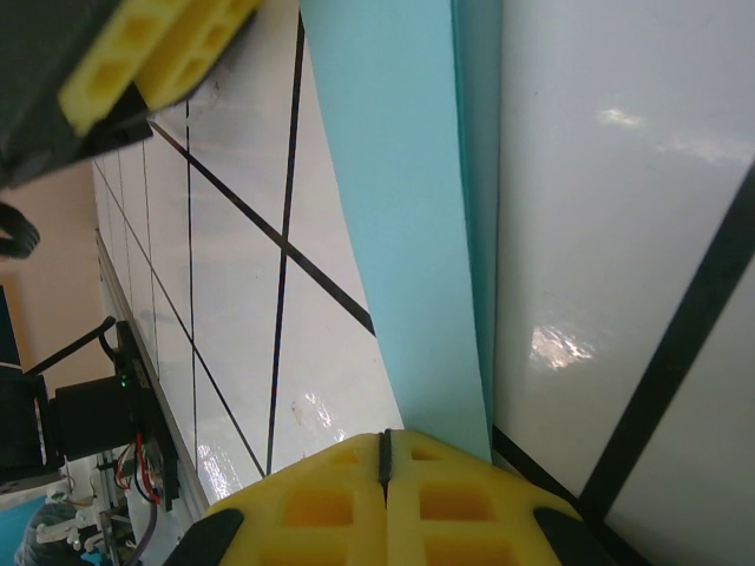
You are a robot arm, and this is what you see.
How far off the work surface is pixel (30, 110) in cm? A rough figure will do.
roughly 6 cm
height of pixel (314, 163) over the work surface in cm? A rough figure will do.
roughly 0 cm
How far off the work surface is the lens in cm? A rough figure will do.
roughly 6 cm
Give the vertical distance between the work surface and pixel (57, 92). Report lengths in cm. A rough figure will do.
roughly 5 cm
